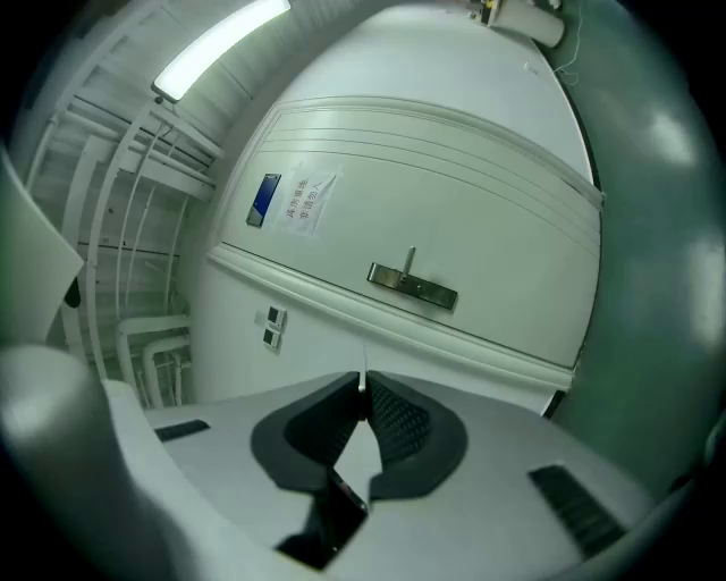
the spot at (276, 327) / the lock plate near (414, 287) distance:
23 in
sensor-to-lock plate near (414, 287) distance:
23 in
viewer distance to the spot at (266, 371):
28 in
the spot at (391, 286) camera range:
24 in
distant one of the spot at (277, 413), the spot at (222, 237):
The spot at (222, 237)
